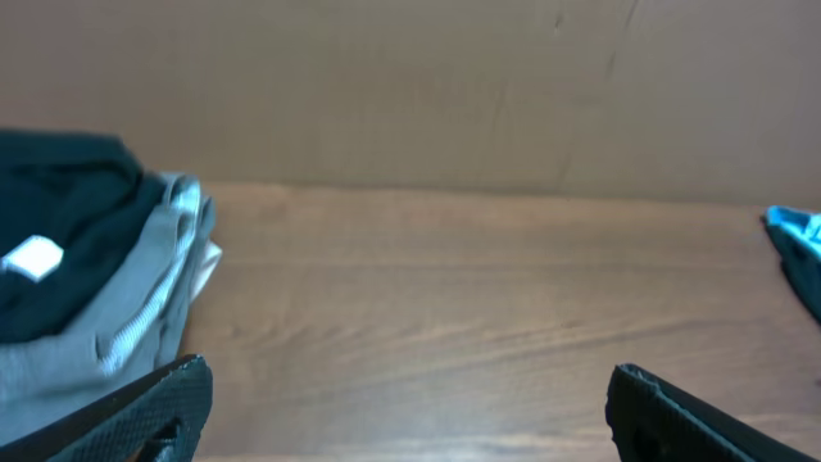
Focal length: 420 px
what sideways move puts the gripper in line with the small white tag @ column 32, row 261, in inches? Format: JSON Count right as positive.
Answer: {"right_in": -11.1}
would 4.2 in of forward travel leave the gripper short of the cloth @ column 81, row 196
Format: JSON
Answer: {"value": true}
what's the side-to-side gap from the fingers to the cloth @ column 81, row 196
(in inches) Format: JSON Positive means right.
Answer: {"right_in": -10.5}
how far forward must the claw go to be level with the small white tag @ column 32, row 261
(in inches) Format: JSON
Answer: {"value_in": 7.7}
